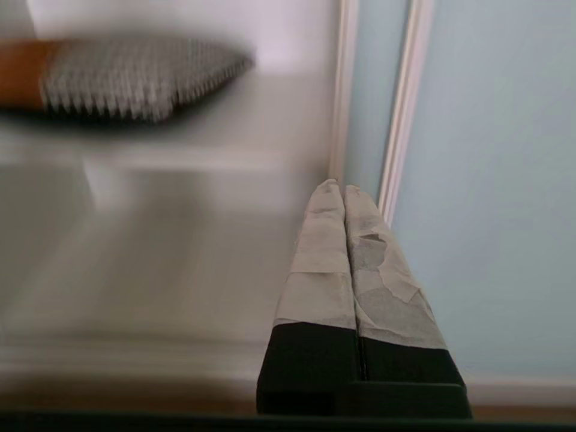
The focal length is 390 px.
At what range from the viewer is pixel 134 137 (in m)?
0.597

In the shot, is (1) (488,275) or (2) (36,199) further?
(2) (36,199)

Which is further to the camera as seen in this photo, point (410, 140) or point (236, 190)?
point (236, 190)

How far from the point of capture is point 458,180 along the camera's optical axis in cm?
48.2

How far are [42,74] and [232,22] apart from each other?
1.300 ft

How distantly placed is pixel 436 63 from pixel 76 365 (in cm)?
84.5

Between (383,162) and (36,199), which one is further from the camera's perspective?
(36,199)

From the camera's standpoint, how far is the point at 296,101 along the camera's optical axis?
2.481 feet

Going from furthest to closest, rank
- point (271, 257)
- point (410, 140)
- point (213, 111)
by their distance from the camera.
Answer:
point (271, 257) > point (213, 111) > point (410, 140)

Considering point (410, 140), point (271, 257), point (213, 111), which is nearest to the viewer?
point (410, 140)

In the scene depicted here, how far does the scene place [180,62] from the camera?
0.646m

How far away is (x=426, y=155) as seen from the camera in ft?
1.526

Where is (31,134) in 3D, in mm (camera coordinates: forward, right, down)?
(656, -429, -137)

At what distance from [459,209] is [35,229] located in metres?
0.939

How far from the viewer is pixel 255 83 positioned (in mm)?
841

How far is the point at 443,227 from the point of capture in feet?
1.729

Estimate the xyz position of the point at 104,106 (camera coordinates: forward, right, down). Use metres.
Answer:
(0.568, -0.266, -0.160)

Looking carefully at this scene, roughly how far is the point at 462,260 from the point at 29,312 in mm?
930

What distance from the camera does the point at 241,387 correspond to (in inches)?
30.44

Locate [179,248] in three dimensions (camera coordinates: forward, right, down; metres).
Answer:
(1.059, -0.295, 0.088)

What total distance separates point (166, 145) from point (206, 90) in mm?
117

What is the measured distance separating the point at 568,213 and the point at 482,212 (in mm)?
117

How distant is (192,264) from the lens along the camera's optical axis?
3.299 ft
